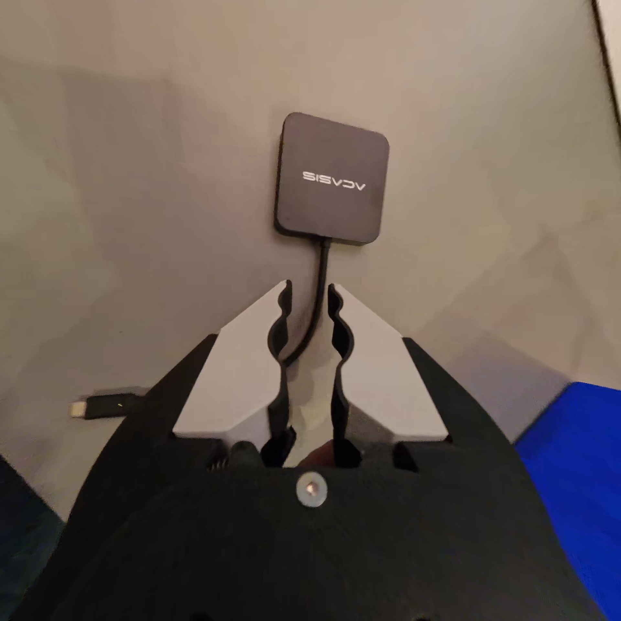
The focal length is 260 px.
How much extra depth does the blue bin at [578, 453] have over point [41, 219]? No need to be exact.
Around 0.04 m.
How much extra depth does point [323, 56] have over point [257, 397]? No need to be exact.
Around 0.08 m.
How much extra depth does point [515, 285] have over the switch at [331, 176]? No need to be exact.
Around 0.05 m.
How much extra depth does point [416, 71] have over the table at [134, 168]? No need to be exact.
Around 0.03 m.
